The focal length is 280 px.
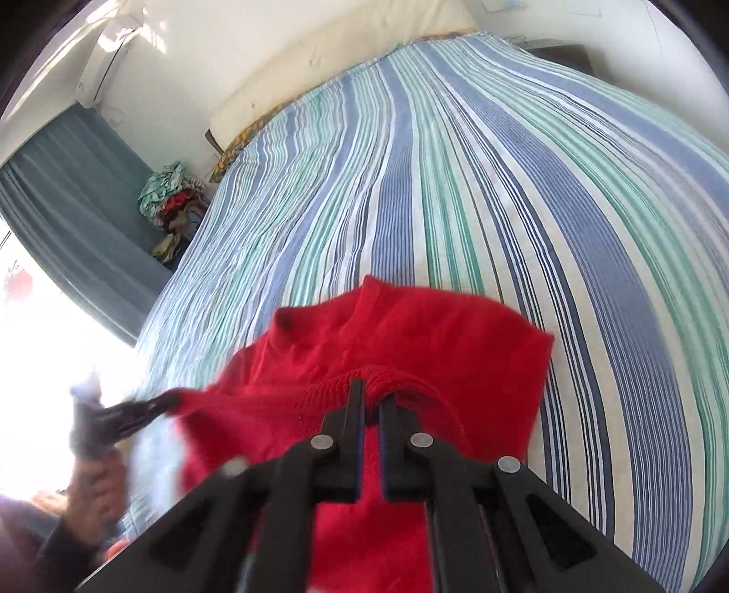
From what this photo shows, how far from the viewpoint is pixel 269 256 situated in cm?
51.2

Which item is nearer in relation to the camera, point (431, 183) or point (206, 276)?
point (431, 183)

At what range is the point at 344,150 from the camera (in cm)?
73.3

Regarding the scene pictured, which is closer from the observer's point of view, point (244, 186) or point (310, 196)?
point (310, 196)

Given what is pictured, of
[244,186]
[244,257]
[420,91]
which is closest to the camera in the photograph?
[244,257]

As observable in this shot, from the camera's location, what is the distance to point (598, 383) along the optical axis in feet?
0.44

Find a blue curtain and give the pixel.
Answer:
[78,201]

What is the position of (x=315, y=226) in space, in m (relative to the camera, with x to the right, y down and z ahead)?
(-0.090, -0.150, 0.466)

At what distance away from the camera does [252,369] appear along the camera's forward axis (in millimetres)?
338

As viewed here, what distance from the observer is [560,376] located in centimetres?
15.4

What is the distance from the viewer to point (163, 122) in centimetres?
130.9

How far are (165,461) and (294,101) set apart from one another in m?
1.50

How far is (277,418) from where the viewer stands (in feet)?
0.65

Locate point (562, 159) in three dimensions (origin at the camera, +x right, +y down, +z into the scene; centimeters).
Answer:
(22.9, -17.9, 23.3)

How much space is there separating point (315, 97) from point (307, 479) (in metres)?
1.46

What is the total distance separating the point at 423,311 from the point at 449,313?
0.02 meters

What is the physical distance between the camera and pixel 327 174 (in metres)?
0.70

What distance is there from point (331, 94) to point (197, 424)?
136.2 centimetres
